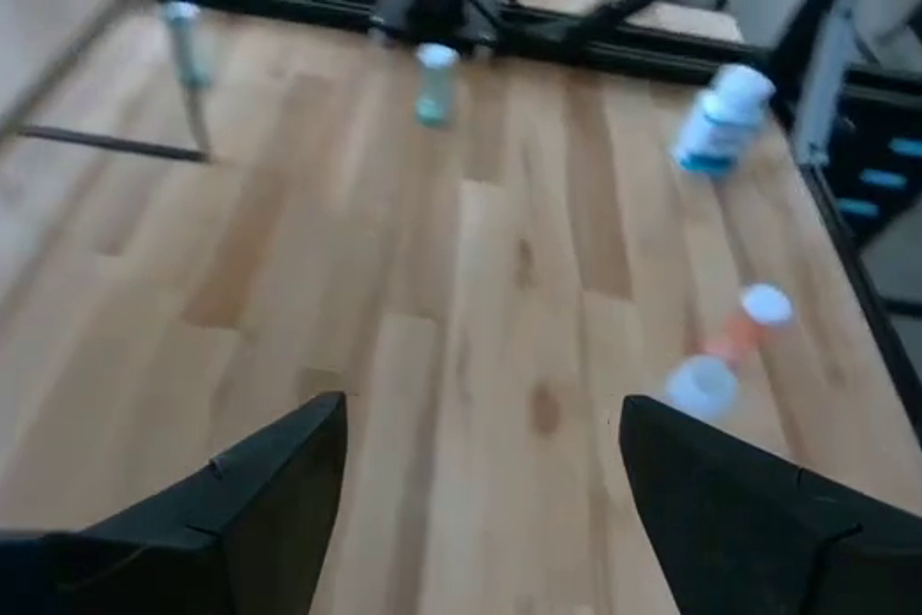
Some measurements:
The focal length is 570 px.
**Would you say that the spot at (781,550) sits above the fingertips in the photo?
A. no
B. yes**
A

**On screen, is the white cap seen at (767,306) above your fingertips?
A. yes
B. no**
A

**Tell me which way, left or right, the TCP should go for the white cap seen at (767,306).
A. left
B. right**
B

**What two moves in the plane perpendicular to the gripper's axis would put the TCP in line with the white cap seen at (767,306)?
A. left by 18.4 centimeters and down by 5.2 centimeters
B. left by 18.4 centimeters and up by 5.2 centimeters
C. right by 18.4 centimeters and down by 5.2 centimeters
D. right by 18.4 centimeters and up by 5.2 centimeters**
C

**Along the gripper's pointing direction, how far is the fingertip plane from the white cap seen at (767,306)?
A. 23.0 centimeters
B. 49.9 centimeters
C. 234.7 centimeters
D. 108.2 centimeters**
A

